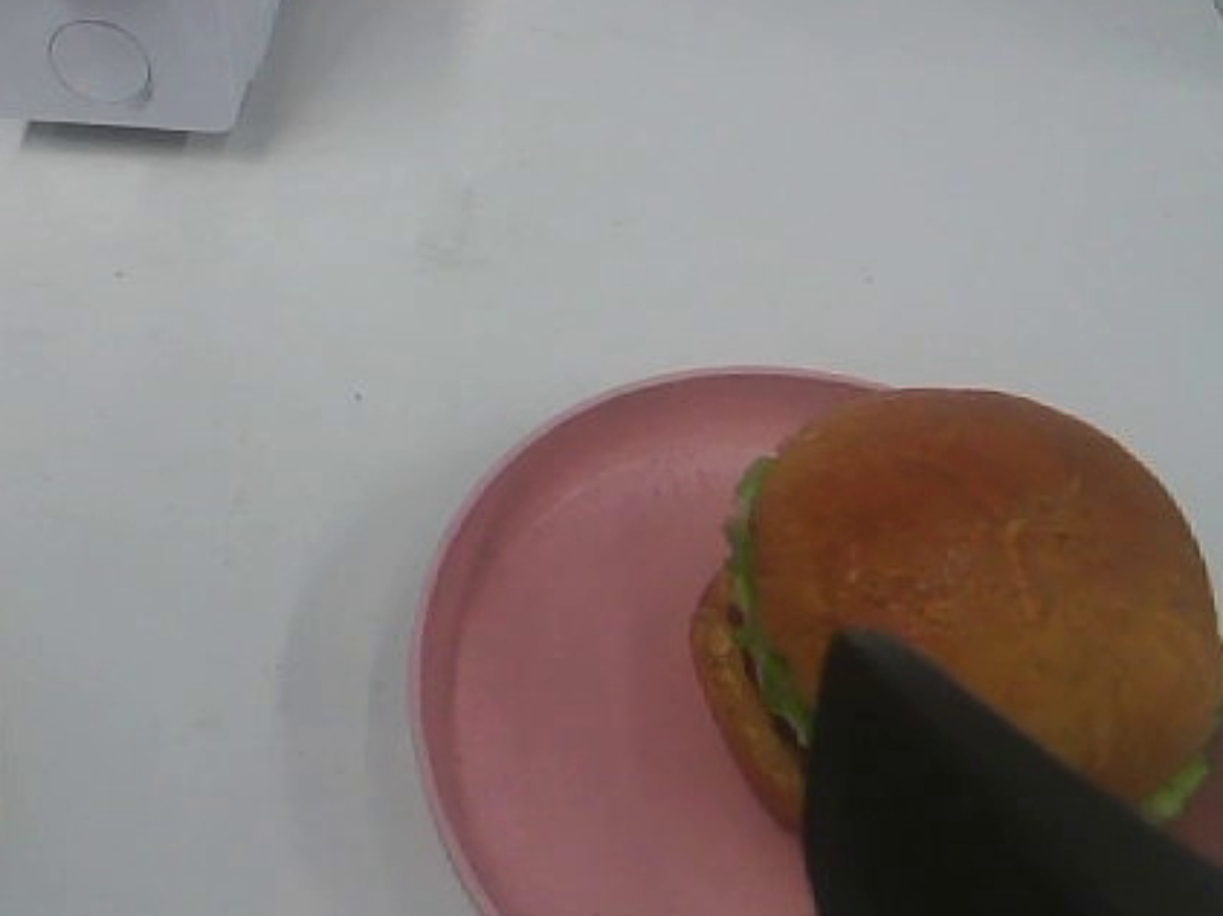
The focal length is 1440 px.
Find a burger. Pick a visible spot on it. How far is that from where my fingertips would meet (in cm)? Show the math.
Where the fingertips would meet: pixel (417, 727), depth ~ 12.0 cm
Burger: pixel (966, 578), depth ~ 29.5 cm
Forward = object depth - fingertip depth = 29.5 - 12.0 = 17.5 cm
Right of the fingertips ~ 11.1 cm
Down from the fingertips ~ 1.5 cm
Distance = sqrt(forward**2 + right**2 + down**2) = sqrt(17.5**2 + 11.1**2 + 1.5**2) = 20.8 cm
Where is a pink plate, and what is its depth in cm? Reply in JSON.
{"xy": [578, 723], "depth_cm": 37.3}
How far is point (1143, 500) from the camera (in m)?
0.300
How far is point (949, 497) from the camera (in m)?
0.305
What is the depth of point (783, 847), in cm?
35.1
